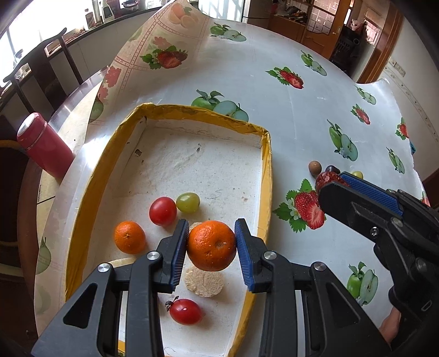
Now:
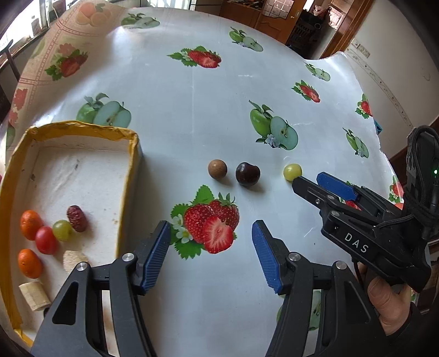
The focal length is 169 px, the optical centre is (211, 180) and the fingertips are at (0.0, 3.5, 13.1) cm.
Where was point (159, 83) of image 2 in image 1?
[265, 94]
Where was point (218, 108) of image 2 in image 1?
[309, 122]
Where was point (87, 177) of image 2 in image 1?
[212, 160]
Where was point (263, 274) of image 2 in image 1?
[340, 249]
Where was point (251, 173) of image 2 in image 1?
[336, 173]
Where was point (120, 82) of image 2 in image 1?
[231, 85]
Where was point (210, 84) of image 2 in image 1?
[301, 102]
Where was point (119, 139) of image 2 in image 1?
[247, 133]
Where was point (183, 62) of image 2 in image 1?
[278, 80]
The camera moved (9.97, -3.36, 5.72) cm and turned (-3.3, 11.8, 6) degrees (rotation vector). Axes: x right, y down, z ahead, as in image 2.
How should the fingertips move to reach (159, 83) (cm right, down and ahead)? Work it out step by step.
In image 1: (265, 94)
Lens distortion: too large to triangulate
Estimated depth ≈ 20.7 cm
Right of the camera ≈ -7.4 cm
Down from the camera ≈ -13.9 cm
Offset = (right, down, depth) - fingertips = (-7.4, -13.9, 20.7) - (0.0, 3.5, 13.1) = (-7.4, -17.4, 7.6) cm
If I closed now, would that point be between the fingertips? no
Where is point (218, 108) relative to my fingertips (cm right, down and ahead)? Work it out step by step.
In image 1: (309, 122)
Lens distortion: too large to triangulate
Estimated depth ≈ 22.0 cm
Right of the camera ≈ 1.1 cm
Down from the camera ≈ -9.9 cm
Offset = (right, down, depth) - fingertips = (1.1, -9.9, 22.0) - (0.0, 3.5, 13.1) = (1.1, -13.4, 8.9) cm
If I closed now, would that point be between the fingertips? no
